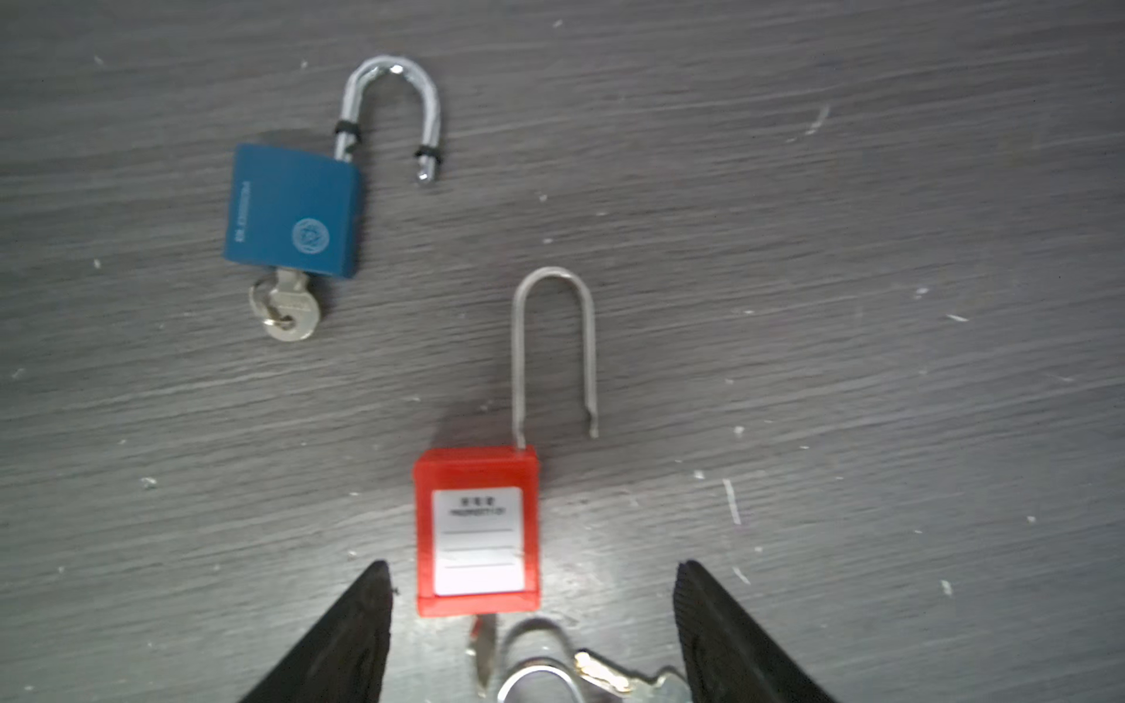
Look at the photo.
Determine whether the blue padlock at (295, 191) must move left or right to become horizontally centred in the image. Right.
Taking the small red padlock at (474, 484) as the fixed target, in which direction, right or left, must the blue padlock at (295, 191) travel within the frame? Right.
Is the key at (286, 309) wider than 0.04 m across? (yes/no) No.
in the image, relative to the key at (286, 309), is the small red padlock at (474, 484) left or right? Right.
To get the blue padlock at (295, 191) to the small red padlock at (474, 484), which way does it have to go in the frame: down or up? Down.
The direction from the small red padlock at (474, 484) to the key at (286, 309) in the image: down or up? Up.
